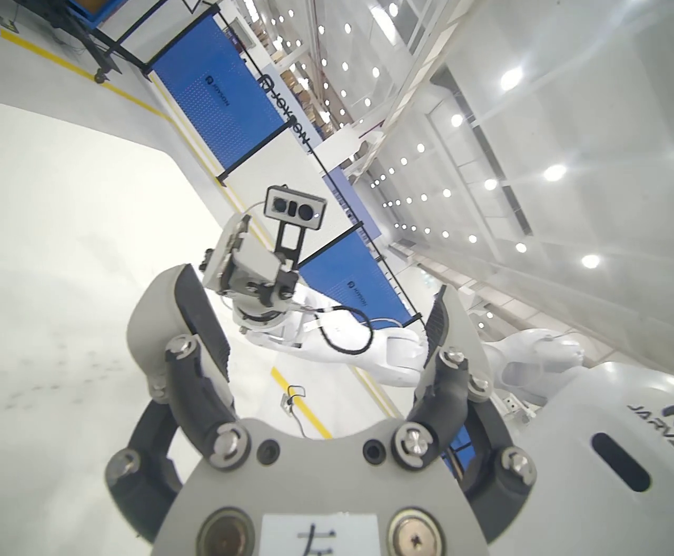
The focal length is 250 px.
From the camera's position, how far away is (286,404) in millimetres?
1827

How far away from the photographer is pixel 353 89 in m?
5.846

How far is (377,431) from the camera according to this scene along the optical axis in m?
0.063

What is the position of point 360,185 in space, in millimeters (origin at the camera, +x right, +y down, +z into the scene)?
(902, -2504, 6743)

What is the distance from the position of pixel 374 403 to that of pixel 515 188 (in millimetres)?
4407

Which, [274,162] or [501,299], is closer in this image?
[274,162]

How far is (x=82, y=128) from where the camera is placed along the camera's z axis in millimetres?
401

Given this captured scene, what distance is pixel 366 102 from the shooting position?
18.877 feet

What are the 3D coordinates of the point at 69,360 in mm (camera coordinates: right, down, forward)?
(-254, 80, 231)

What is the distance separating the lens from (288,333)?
325mm

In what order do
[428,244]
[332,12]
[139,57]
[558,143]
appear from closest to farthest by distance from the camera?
[139,57] < [558,143] < [332,12] < [428,244]

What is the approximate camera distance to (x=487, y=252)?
5900 mm

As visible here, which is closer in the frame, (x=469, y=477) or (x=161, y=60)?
(x=469, y=477)

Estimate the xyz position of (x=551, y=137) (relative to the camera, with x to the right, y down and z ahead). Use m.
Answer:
(3.279, -2.071, 3.432)

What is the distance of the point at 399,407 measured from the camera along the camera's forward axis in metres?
4.106

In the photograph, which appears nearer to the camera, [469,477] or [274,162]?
[469,477]

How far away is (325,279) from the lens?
324.1 centimetres

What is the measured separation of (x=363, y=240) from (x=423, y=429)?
304.2cm

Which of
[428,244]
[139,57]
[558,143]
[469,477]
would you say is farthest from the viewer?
[428,244]

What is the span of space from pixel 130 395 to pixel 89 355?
61 millimetres

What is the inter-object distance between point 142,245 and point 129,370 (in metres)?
0.214

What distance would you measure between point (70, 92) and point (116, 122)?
31.4 centimetres

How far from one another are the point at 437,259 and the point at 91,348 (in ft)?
23.423
